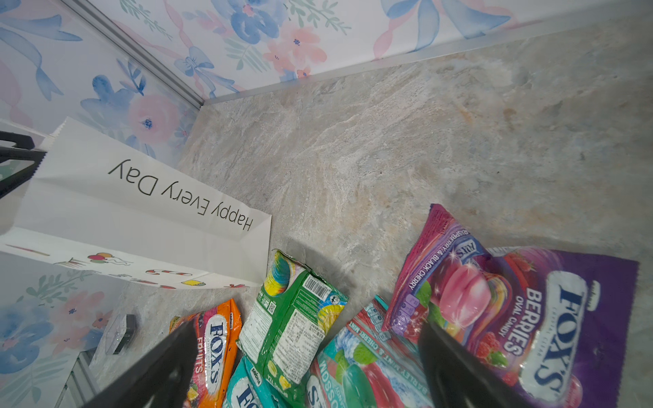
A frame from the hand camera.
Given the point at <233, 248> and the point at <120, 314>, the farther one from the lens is the point at <120, 314>.
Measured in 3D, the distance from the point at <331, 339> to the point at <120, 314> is 56 cm.
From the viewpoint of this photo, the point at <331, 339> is 29 cm away.
